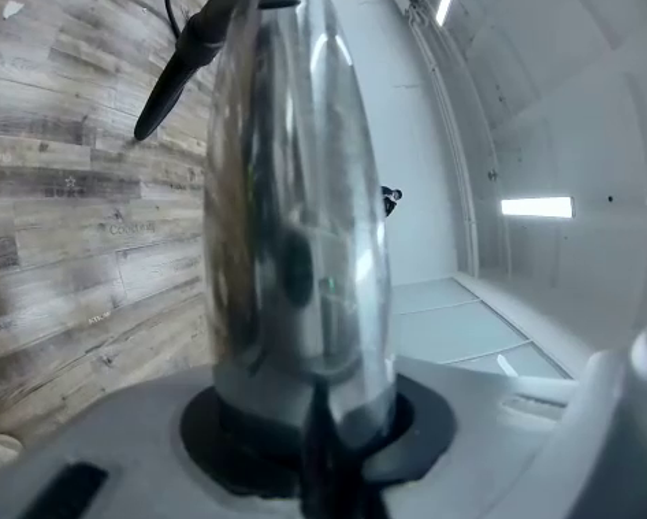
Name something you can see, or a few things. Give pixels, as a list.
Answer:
- wand (292, 200)

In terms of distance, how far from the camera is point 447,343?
194.0 cm

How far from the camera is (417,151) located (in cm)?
337.0

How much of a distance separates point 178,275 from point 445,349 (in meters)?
2.290

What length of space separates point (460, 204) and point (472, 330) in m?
2.478

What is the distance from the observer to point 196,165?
0.976 metres

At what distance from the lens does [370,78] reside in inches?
124.66

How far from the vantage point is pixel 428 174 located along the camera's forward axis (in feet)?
11.258

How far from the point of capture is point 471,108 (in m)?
2.724

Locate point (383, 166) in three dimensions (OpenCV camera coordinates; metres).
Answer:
(1.117, -1.683, 3.524)

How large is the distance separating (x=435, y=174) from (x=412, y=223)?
1015mm

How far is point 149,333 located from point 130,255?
311 mm

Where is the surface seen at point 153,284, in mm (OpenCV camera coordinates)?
(-681, 109, 686)

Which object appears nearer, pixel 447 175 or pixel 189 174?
pixel 189 174

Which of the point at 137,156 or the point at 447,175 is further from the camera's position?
the point at 447,175

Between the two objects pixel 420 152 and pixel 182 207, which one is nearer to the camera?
pixel 182 207

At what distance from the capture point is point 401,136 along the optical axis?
335.3 centimetres

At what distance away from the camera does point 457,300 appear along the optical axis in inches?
107.04
